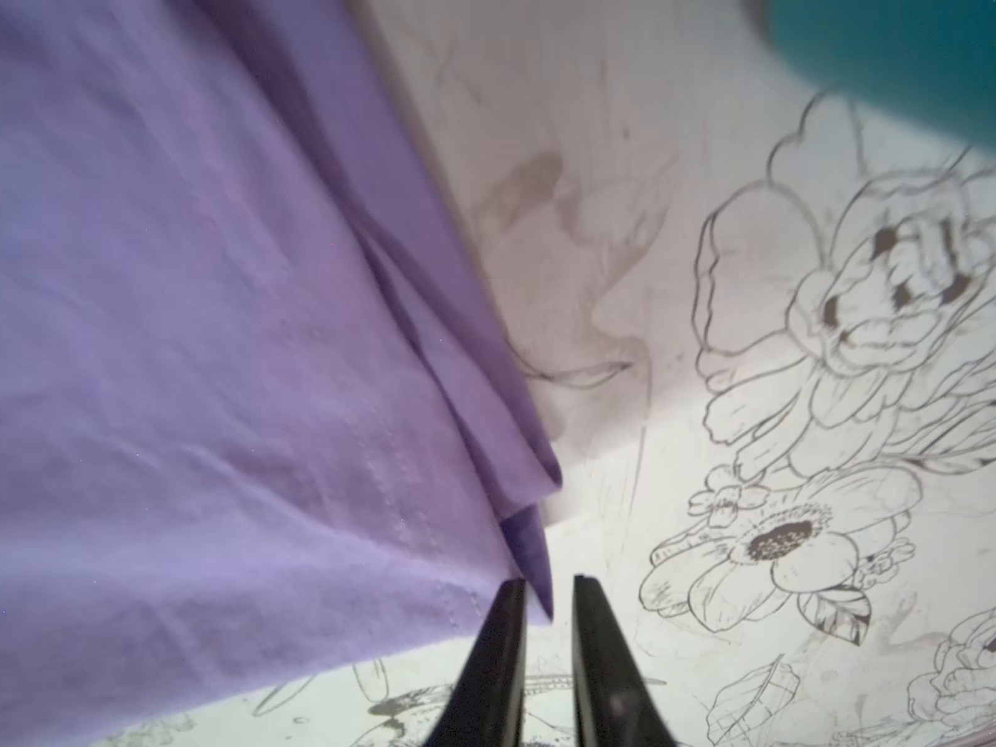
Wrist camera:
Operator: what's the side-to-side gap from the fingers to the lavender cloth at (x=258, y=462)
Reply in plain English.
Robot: To line the gripper up with the lavender cloth at (x=258, y=462), it needs to move 6.0 centimetres to the left.
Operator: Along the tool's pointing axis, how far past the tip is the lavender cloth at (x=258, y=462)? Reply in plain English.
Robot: The along-axis distance from the fingertips to the lavender cloth at (x=258, y=462) works out to 0.6 centimetres.
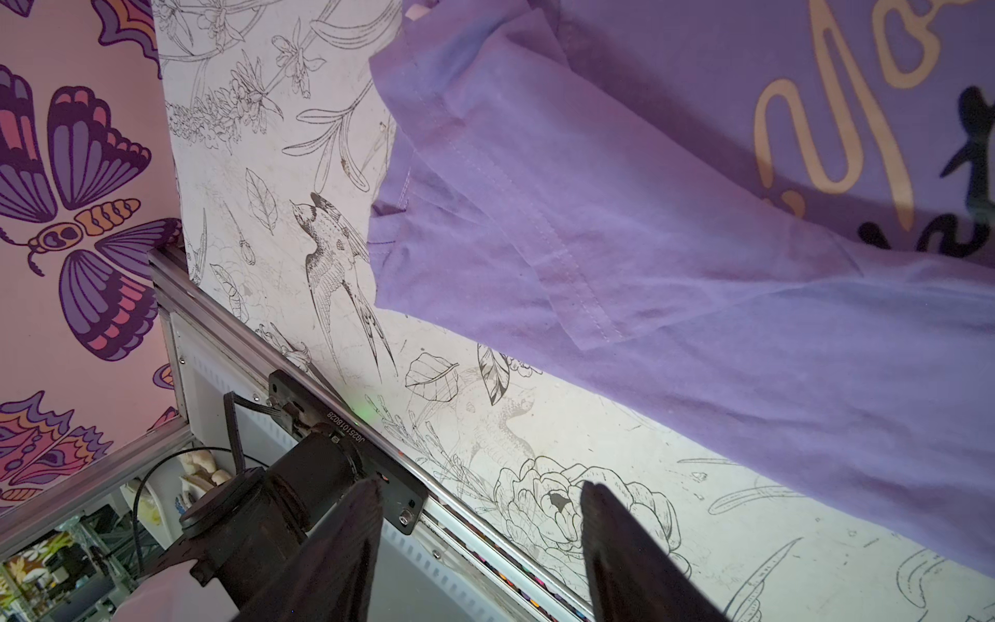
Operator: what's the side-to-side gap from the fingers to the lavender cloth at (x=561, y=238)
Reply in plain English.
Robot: To line the gripper up with the lavender cloth at (x=561, y=238), it needs to move 4.0 centimetres to the right.
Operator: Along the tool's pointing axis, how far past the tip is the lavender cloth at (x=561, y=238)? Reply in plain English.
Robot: The along-axis distance from the fingertips to the lavender cloth at (x=561, y=238) works out to 11.0 centimetres.
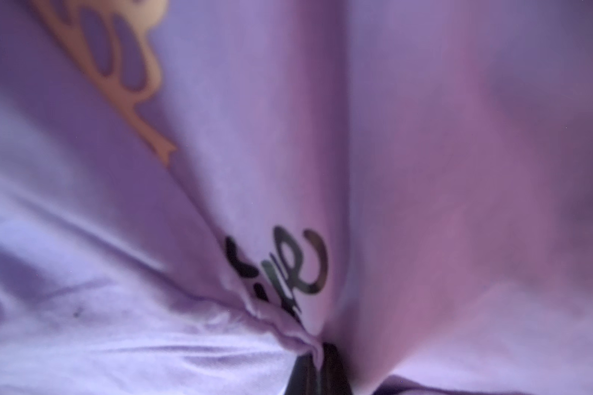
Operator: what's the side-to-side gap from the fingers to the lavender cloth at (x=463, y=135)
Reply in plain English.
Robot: To line the gripper up with the lavender cloth at (x=463, y=135), it needs to move 3.6 centimetres to the right.
